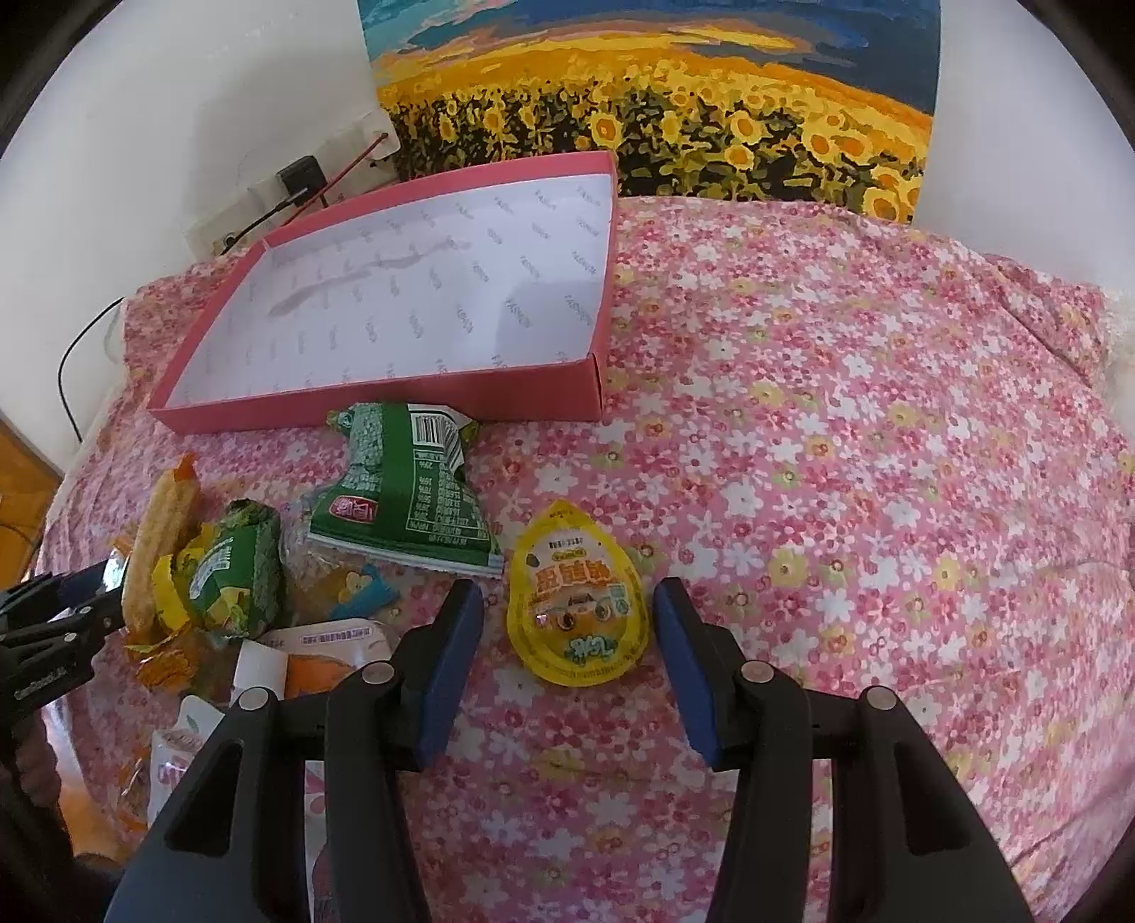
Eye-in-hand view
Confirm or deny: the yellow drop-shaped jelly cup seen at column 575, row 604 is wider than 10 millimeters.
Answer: Yes.
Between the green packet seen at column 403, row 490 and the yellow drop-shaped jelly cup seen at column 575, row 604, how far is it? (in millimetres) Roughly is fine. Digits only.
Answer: 55
